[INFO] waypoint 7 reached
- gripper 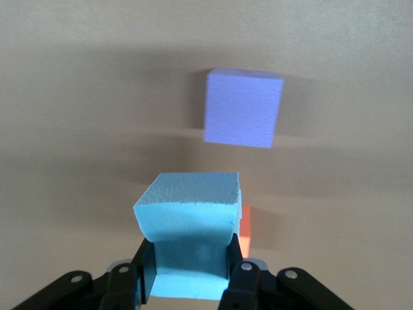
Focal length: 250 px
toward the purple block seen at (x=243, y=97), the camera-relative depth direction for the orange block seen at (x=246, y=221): closer
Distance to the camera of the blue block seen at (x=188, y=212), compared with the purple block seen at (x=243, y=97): closer.
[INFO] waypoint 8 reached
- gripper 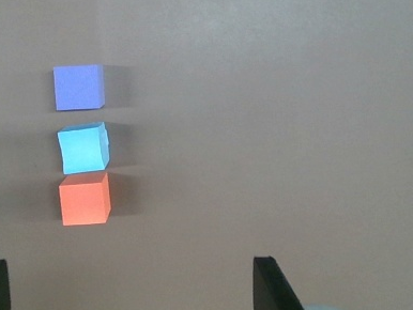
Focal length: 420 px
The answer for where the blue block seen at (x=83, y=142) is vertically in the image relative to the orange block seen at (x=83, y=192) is up.
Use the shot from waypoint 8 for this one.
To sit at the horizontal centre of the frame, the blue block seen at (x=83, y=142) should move right.
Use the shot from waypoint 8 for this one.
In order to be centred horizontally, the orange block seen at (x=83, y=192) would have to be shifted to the right.
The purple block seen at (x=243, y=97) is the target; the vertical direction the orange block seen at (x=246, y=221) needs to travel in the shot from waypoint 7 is up.
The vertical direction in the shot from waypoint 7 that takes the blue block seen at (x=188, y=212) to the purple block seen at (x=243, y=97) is up.
